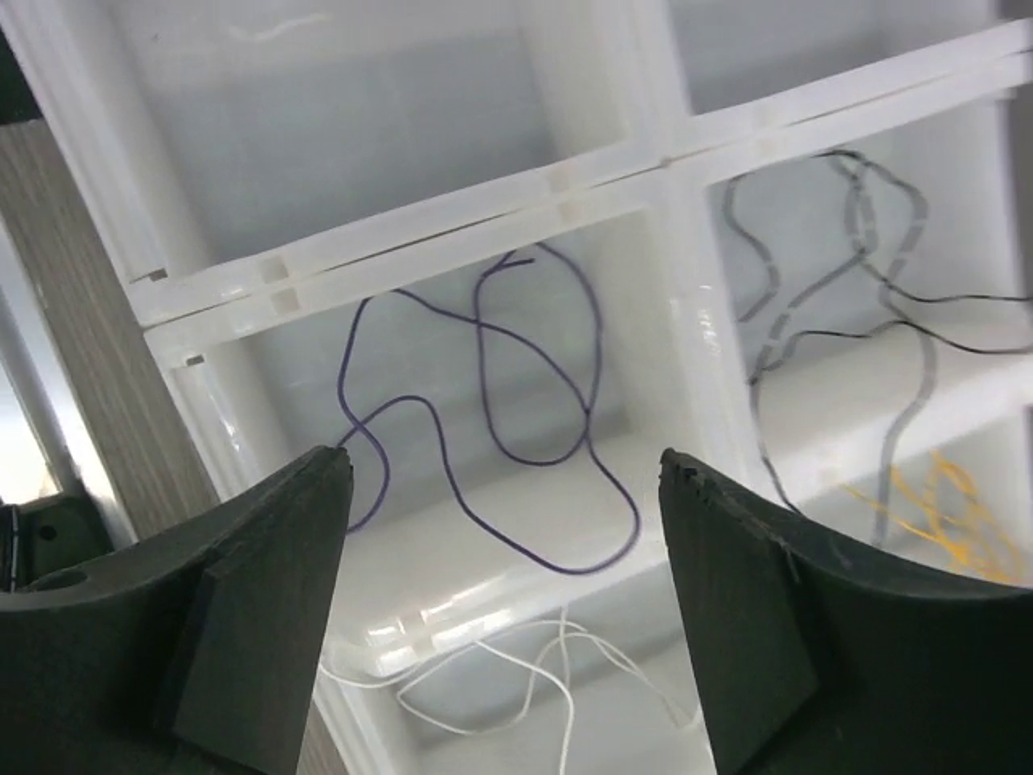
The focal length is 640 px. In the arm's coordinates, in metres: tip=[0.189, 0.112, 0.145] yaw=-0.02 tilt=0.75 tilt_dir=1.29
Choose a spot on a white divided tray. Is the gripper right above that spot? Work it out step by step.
White divided tray: pixel (252, 146)
Going straight down, the gripper lands at: (437, 386)
Gap right in the picture ≈ -0.070 m
Gap up in the picture ≈ 0.096 m
Picture right, in the arm's axes = (cos(yaw), sin(yaw)) = (cos(-0.02), sin(-0.02)) = (1.000, -0.020)
Picture up, in the arm's axes = (-sin(yaw), cos(yaw)) = (0.020, 1.000)
Move = gap right · picture right + gap up · picture up = -0.070 · (1.000, -0.020) + 0.096 · (0.020, 1.000) = (-0.068, 0.097) m
Target = tip + move = (0.189, 0.112) + (-0.068, 0.097) = (0.121, 0.209) m
Distance to move = √((-0.068)² + 0.097²) = 0.118 m
Lined up (within 0.02 m)? 0.118 ≥ 0.02, so no
